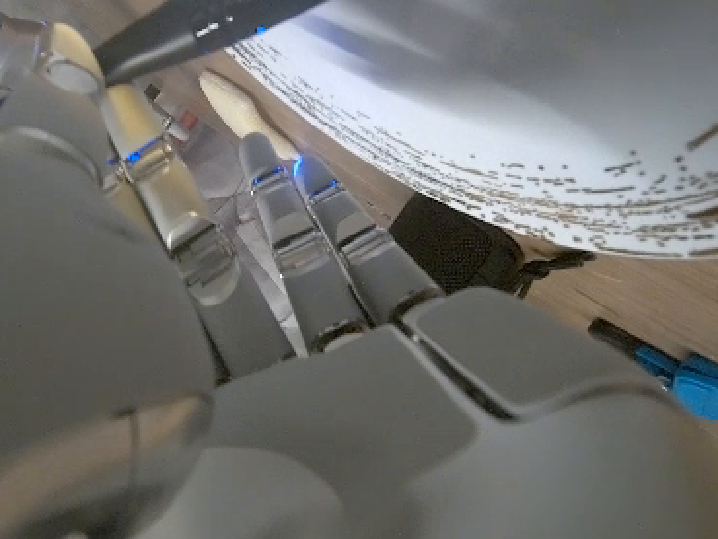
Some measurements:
From the viewpoint of this photo, the speaker @ <458, 251> is 26.5 centimeters away.
Going straight from the plate @ <584, 69> to the speaker @ <458, 251> covers 15.4 centimeters.
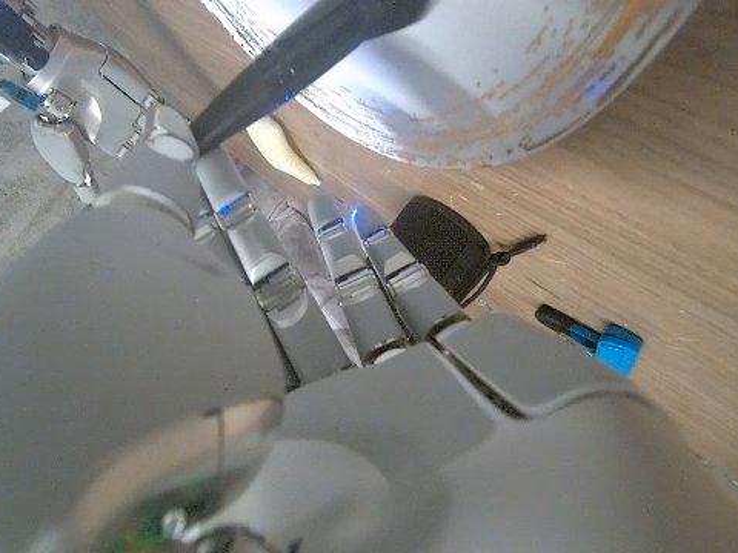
From the viewpoint of this photo, point <692, 266> is 15.3 centimeters away.
Going straight from point <497, 251> to point <199, 42> covers 34.0 centimeters.
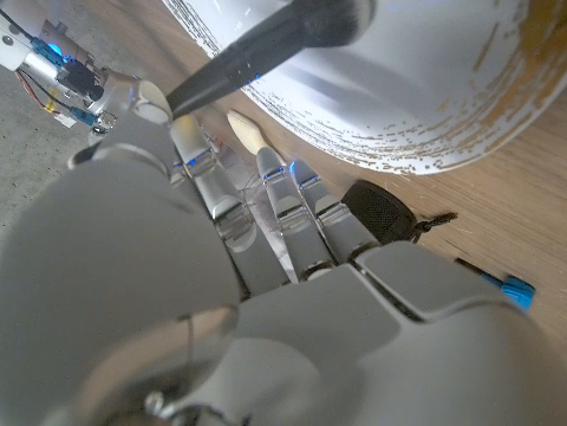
From the viewpoint of this photo, the white plate @ <431, 82> is 11.8 centimeters away.
Going straight from the white plate @ <431, 82> to point <100, 123> covers 39.6 centimeters.
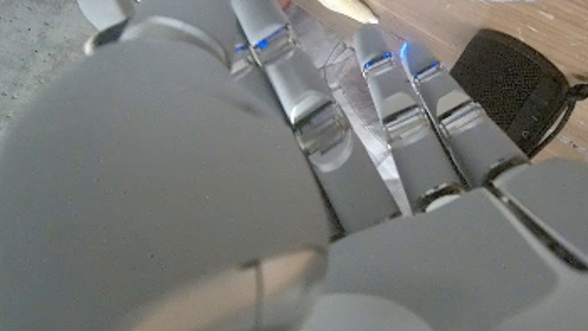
From the viewpoint of this photo, point <499, 89> is 21.6 centimeters away.
Going straight from point <39, 34> to point <373, 19> covers 72.0 centimeters.
